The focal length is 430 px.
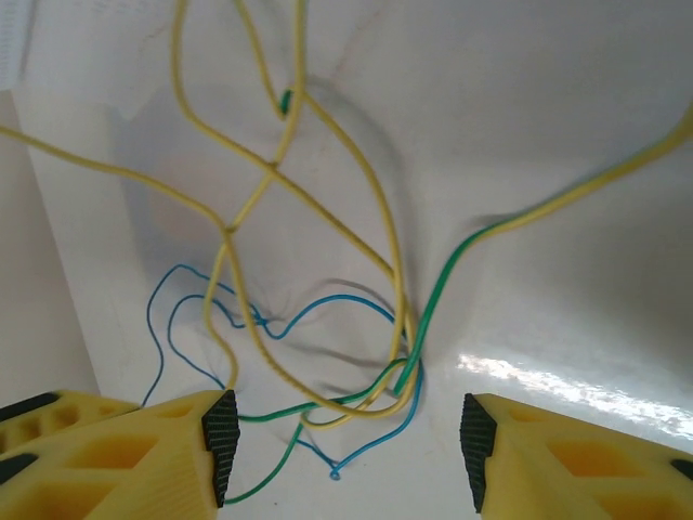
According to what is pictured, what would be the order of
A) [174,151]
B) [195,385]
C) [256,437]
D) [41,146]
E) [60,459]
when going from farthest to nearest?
[41,146] → [195,385] → [256,437] → [174,151] → [60,459]

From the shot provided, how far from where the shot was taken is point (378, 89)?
131 mm

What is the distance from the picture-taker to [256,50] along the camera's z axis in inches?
6.59

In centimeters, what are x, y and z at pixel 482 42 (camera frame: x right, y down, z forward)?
(3.5, -5.4, 10.6)

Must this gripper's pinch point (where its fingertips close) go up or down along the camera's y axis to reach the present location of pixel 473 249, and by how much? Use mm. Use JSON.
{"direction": "up", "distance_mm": 37}

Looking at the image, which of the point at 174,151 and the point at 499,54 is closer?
the point at 499,54

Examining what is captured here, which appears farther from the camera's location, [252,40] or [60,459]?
[252,40]

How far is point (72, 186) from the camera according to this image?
42.2 cm

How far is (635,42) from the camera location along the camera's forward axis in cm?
8.5

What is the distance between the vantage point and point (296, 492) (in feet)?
0.807

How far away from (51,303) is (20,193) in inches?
6.43

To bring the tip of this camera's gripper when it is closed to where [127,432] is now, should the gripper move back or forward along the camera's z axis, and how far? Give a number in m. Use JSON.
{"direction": "back", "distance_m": 0.021}

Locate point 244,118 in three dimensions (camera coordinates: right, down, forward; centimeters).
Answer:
(-4.4, -6.2, 18.6)

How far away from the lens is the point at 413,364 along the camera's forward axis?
14.8 centimetres

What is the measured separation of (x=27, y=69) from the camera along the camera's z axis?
423 millimetres

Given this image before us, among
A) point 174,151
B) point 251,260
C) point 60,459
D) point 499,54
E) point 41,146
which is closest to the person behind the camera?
point 60,459

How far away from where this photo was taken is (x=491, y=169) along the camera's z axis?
113 millimetres

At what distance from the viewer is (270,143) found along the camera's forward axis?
177 mm

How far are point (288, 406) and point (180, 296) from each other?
120mm

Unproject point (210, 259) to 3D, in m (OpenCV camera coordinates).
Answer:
(-0.077, 0.000, 0.244)

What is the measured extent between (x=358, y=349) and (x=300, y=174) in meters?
0.073

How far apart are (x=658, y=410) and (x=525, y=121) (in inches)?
2.97

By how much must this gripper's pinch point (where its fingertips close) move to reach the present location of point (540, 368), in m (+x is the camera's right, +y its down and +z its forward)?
(0.053, -0.003, 0.024)

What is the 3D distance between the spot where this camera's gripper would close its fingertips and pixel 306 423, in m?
0.128

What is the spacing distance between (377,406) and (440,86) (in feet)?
0.400

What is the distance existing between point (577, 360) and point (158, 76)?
9.41 inches

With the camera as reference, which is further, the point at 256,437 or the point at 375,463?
the point at 256,437
